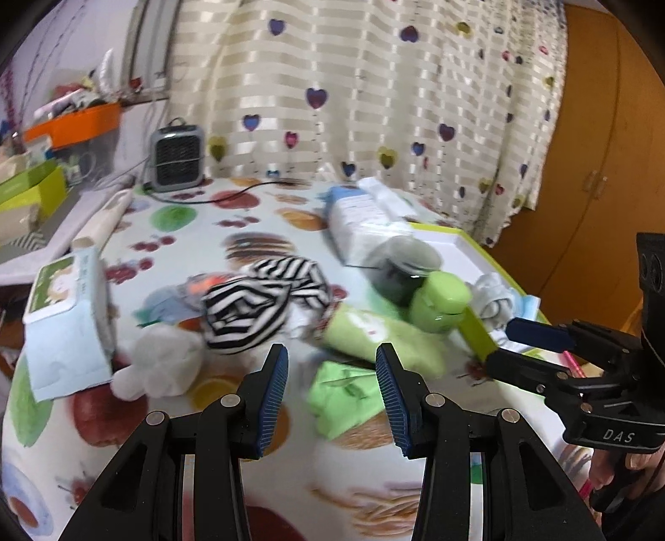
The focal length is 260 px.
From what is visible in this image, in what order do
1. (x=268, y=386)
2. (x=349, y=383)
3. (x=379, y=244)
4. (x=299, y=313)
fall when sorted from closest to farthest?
(x=268, y=386) → (x=349, y=383) → (x=299, y=313) → (x=379, y=244)

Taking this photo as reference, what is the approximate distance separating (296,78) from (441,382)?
719 mm

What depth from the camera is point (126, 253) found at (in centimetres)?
27.1

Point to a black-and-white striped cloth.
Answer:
[254,309]

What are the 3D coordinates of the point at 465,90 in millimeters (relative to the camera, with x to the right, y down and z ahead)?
(452, -620, 646)

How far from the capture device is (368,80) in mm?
572

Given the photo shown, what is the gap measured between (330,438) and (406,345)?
0.093 meters

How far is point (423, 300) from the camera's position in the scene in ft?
0.833

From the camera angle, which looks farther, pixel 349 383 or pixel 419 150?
pixel 419 150

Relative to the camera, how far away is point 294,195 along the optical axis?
51.4 cm

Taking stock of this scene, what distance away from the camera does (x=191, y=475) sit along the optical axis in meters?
0.114

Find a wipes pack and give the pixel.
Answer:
[69, 325]

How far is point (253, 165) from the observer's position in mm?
625

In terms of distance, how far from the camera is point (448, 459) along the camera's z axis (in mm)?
48

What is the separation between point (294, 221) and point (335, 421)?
32.1 centimetres

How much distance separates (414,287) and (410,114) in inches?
24.88

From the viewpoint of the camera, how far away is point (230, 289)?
0.163 metres

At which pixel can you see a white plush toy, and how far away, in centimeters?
(161, 364), 13.4 centimeters

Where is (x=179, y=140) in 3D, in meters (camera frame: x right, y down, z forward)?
(-0.291, -0.253, 0.391)

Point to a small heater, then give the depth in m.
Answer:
(176,159), 0.409 m

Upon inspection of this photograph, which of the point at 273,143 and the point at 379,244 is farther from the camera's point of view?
the point at 273,143

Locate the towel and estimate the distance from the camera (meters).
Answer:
(373, 334), 0.193 meters

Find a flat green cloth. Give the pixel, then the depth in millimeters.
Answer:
(348,392), 181 millimeters
